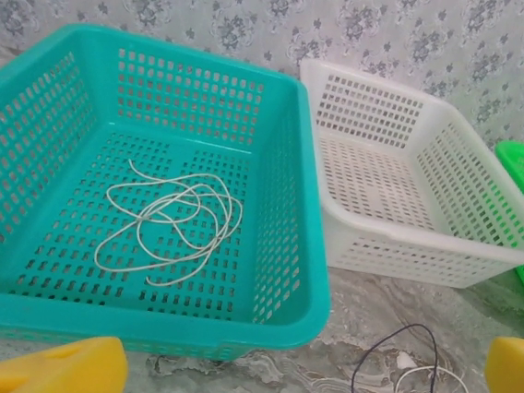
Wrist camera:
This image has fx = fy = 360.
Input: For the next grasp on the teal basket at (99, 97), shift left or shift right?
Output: Left.
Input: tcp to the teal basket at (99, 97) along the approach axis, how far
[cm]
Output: ~36.5 cm.
